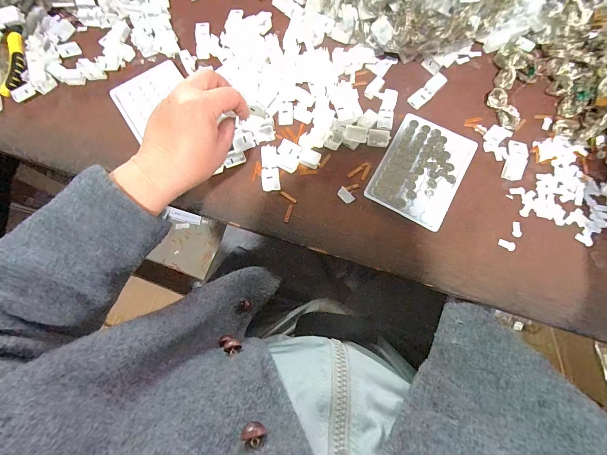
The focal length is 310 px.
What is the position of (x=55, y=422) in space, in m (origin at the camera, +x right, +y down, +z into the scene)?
(-0.131, 0.103, 0.162)

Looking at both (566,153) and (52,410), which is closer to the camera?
(52,410)

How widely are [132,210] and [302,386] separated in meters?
0.189

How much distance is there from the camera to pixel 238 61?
42.6 centimetres

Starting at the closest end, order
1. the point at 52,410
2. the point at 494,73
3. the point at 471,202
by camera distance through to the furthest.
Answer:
1. the point at 52,410
2. the point at 471,202
3. the point at 494,73

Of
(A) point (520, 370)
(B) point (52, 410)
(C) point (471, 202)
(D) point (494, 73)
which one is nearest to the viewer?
(B) point (52, 410)

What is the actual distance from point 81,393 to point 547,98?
22.78 inches

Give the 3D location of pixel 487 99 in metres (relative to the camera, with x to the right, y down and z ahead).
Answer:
(0.238, -0.168, 0.414)

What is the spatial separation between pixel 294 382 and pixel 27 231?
9.46 inches

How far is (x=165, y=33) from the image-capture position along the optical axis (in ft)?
1.442

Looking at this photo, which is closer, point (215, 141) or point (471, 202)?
point (215, 141)

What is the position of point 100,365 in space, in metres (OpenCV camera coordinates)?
(-0.134, 0.090, 0.202)

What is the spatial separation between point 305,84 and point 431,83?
0.169 m

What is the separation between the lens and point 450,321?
1.115 feet

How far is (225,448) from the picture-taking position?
7.12 inches

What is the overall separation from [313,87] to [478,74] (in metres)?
0.223

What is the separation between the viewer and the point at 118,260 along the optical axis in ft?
0.840

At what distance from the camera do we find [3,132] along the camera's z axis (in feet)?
1.337

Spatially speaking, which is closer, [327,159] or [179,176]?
[179,176]

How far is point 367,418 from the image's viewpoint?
0.706ft

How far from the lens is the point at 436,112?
1.364ft

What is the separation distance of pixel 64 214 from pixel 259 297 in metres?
0.212

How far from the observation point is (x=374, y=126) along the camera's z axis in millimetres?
404
